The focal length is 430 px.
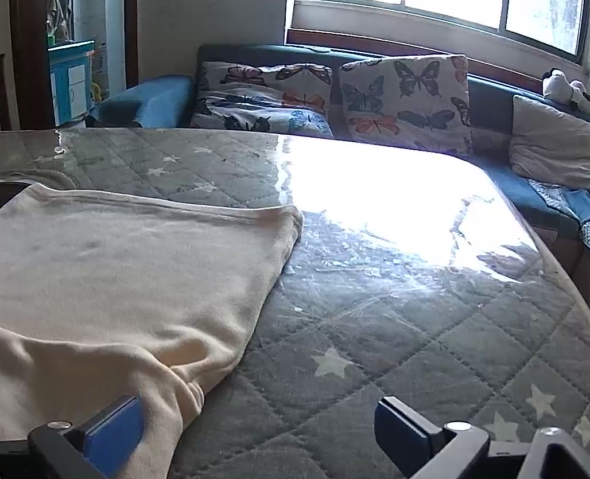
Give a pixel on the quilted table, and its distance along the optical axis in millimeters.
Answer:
(402, 316), 264 millimeters

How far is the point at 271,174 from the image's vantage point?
46.1cm

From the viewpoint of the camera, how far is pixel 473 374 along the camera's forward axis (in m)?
0.223

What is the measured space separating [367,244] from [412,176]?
19.7cm

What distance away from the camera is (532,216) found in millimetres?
1425

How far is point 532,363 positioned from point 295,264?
178 millimetres

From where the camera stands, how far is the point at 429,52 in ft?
7.299

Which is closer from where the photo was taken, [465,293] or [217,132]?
[465,293]

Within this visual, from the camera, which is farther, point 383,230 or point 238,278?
point 383,230

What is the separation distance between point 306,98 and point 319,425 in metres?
1.821

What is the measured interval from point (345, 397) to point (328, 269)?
117 millimetres

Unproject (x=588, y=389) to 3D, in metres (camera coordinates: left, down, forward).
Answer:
(-0.192, 0.087, 0.214)

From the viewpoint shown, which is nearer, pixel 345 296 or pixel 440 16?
pixel 345 296

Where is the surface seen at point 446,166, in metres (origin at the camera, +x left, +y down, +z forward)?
(-0.210, -0.106, 0.561)

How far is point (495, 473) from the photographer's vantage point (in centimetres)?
7.5

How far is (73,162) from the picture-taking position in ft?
1.561

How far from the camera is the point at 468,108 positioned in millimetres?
1824

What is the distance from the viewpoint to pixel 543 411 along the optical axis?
199mm
